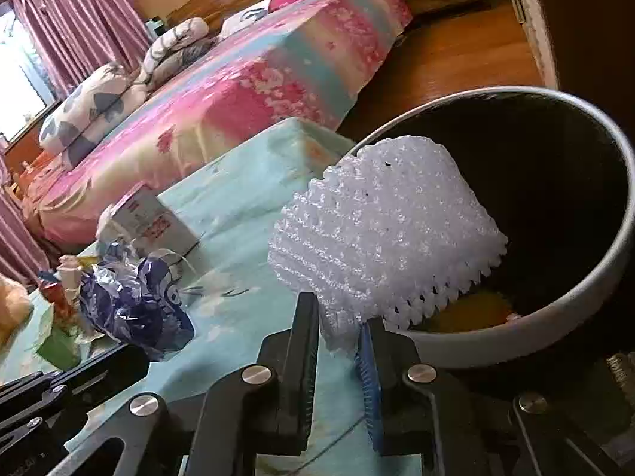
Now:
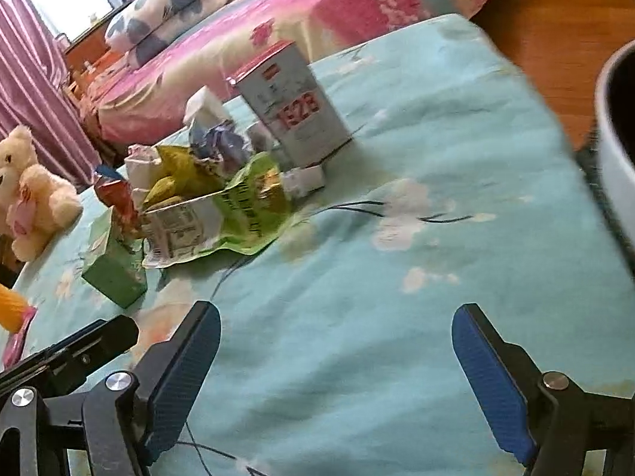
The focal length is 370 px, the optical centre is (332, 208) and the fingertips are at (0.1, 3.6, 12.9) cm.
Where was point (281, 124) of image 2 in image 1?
[147, 239]
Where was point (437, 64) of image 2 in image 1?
[261, 172]
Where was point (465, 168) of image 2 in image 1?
[250, 258]
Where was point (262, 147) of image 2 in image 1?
[143, 254]
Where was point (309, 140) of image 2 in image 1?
[169, 246]
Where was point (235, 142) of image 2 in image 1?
[123, 254]
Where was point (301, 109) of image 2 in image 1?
[158, 227]
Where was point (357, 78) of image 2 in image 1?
[212, 190]
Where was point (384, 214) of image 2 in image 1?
[203, 294]
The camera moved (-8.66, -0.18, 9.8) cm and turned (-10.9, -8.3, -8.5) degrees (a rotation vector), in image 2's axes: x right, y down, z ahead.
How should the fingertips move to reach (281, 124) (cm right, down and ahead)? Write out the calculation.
Match in image 1: (147, 239)
Lens distortion: too large to triangulate
Depth by eye ≈ 21.7 cm
Right of the camera = (x − centre x) × depth ÷ focal length = (281 − 332) × 21.7 ÷ 370 = -3.0 cm
Down from the camera = (y − centre y) × depth ÷ focal length = (124 − 208) × 21.7 ÷ 370 = -4.9 cm
Offset = (right, down, depth) − fingertips = (-3.0, -4.9, 21.7) − (0.1, 3.6, 12.9) = (-3.1, -8.5, 8.8) cm
Is that point where the fingertips would close? no
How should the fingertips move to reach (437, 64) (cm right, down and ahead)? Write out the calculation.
Match in image 1: (261, 172)
Lens distortion: too large to triangulate
Depth by eye ≈ 25.3 cm
Right of the camera ≈ 7.8 cm
Down from the camera ≈ -10.7 cm
Offset = (right, down, depth) − fingertips = (7.8, -10.7, 25.3) − (0.1, 3.6, 12.9) = (7.7, -14.3, 12.4) cm
Is that point where the fingertips would close? no
